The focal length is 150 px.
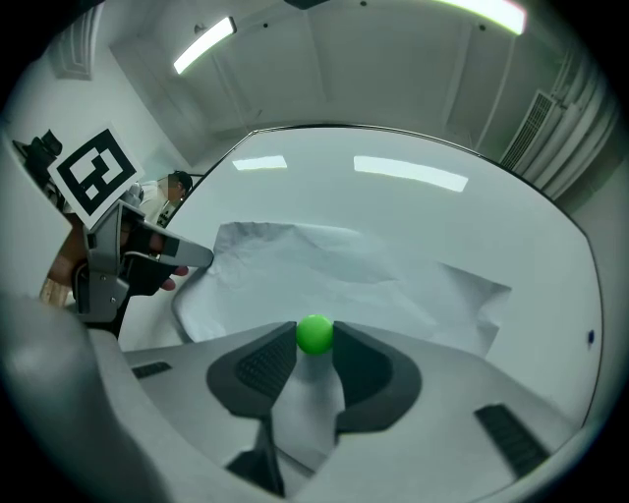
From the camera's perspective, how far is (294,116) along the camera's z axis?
1607 millimetres

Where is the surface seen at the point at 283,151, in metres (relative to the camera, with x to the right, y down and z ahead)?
(-0.066, -0.206, 0.275)

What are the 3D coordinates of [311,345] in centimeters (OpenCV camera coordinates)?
(-0.3, 7.4, 10.3)

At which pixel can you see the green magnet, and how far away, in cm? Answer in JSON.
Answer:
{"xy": [314, 333], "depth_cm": 10.5}

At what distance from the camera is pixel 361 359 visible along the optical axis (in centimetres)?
7.1

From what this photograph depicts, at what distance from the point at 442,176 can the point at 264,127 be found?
8.879ft

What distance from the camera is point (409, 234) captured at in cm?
14.6

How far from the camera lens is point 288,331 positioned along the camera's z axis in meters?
0.095

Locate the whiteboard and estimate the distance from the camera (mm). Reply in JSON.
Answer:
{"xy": [413, 207], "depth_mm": 159}

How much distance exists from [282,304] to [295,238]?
7.4cm

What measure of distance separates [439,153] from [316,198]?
254 mm

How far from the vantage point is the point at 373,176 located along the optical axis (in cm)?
19.4

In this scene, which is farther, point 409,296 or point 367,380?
point 409,296

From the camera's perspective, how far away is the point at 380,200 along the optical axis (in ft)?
0.566

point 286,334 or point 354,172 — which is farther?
point 354,172

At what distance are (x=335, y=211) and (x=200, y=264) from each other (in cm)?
17.8

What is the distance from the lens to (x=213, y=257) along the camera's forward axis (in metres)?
0.174

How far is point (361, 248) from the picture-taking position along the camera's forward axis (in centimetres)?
15.0
